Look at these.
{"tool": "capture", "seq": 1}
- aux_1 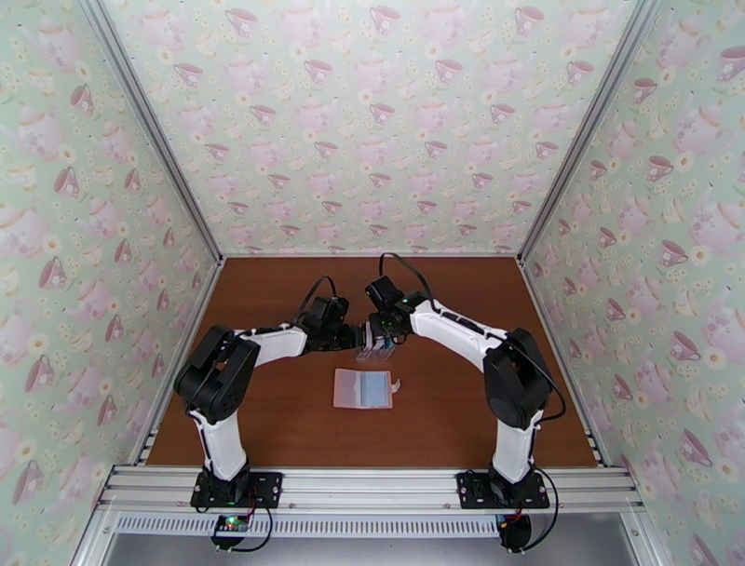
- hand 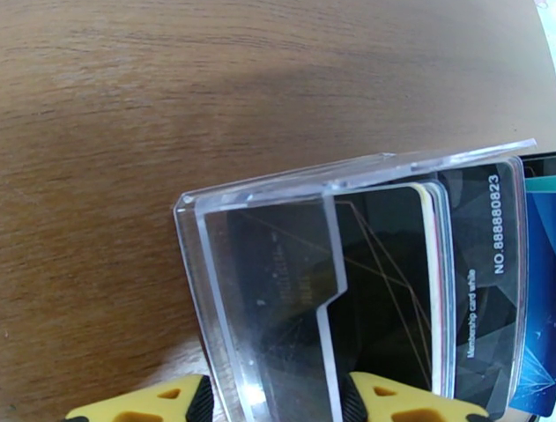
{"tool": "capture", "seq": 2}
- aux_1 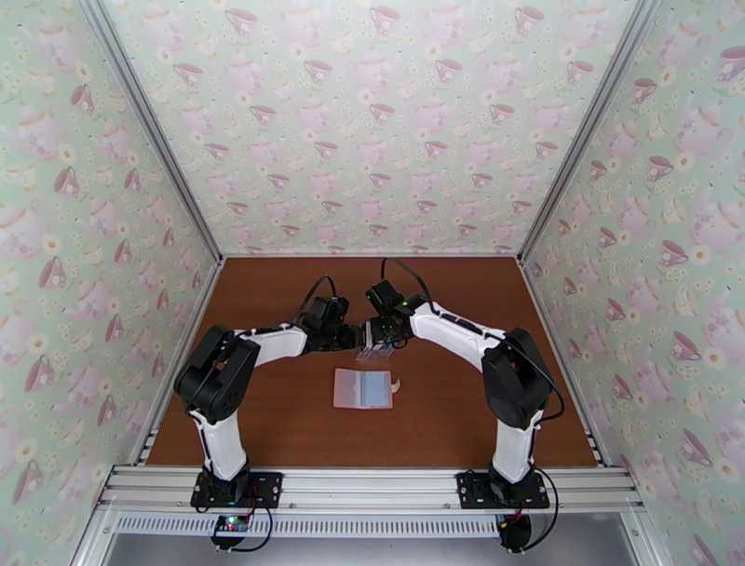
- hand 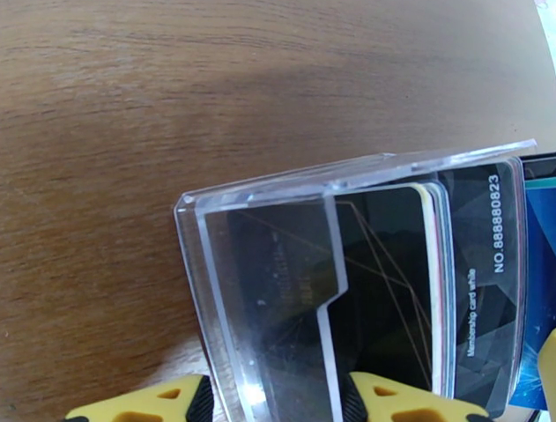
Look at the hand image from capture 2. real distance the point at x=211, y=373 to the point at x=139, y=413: 42 millimeters.
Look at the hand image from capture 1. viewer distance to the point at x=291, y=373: 96 millimeters.
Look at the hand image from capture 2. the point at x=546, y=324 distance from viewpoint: 99 millimeters.
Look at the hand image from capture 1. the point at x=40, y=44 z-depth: 78 millimeters.
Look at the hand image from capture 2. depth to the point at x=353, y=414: 76 millimeters.
